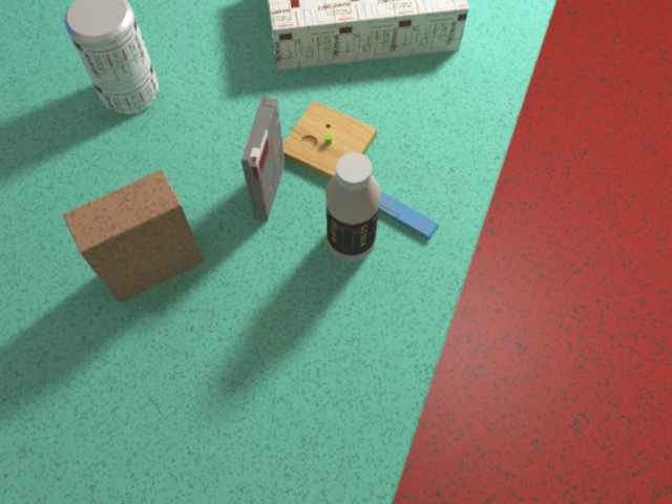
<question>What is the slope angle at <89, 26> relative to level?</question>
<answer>0 deg</answer>
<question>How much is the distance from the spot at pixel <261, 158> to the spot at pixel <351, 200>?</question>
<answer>97 millimetres</answer>
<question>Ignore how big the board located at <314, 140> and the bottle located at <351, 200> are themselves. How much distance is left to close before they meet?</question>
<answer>38 millimetres</answer>
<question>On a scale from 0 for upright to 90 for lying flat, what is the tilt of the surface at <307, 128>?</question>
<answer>90 deg</answer>
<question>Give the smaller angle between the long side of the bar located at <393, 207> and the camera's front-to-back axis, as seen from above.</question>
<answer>56 deg</answer>
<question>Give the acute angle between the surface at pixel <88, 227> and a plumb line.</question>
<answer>90 deg</answer>
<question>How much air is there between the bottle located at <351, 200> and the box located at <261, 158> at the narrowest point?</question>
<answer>64 millimetres</answer>
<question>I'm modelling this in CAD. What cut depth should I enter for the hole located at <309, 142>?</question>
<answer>4 millimetres</answer>
